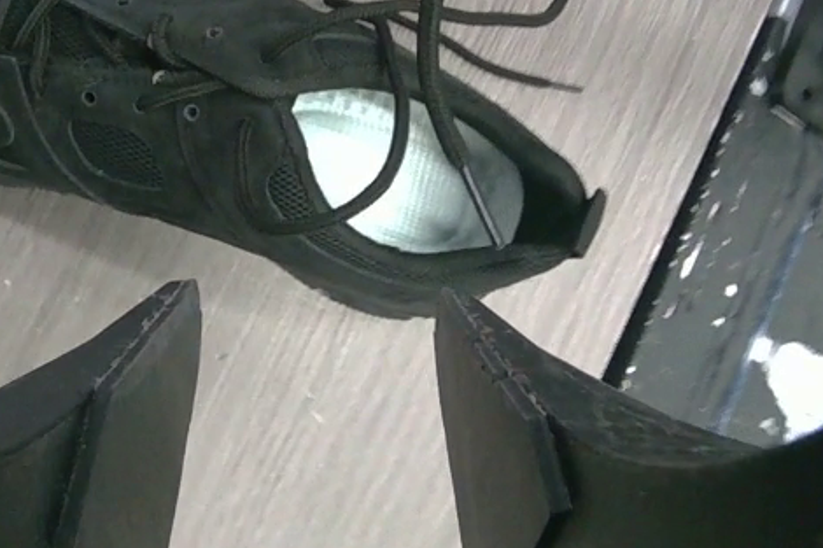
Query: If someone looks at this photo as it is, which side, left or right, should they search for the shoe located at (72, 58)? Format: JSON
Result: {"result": "left"}
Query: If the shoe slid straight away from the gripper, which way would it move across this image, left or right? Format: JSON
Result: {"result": "left"}
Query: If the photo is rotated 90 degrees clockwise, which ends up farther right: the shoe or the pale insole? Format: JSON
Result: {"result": "the shoe"}
